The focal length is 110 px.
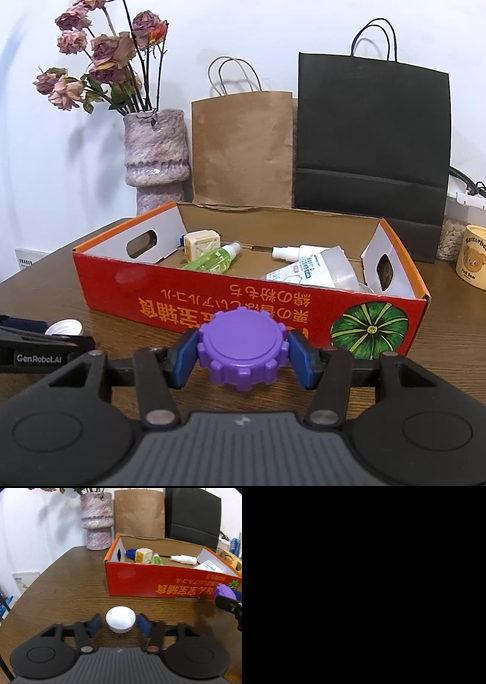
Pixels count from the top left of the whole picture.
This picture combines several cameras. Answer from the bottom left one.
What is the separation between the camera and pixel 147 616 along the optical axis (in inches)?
6.84

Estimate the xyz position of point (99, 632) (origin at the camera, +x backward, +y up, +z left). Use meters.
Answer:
(-0.150, -0.062, 0.030)

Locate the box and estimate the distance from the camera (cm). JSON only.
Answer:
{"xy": [144, 581], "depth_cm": 18.3}

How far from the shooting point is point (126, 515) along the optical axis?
38.7cm

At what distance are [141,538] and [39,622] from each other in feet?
1.207

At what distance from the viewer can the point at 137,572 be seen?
17.3 cm

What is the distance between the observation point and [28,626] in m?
0.146

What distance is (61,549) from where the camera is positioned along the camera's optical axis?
0.550 m

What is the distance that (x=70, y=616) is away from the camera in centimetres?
17.3

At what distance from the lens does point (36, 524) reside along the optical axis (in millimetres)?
443

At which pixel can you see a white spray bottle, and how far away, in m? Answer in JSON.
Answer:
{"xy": [184, 559], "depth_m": 0.319}

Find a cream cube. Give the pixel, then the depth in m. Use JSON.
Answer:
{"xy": [143, 555], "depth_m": 0.292}

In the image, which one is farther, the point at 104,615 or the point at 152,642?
the point at 104,615

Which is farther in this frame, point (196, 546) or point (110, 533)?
point (110, 533)

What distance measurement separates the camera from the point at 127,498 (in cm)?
34.7

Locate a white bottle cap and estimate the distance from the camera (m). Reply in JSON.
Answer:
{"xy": [120, 621], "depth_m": 0.145}

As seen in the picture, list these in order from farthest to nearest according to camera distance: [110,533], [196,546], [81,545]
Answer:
[81,545] > [110,533] > [196,546]

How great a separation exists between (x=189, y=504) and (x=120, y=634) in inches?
18.99

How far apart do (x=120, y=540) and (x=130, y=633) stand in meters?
0.281

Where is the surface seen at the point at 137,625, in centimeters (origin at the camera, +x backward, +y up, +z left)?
(-15.8, -5.4, -2.5)

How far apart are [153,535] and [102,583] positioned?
0.310 m
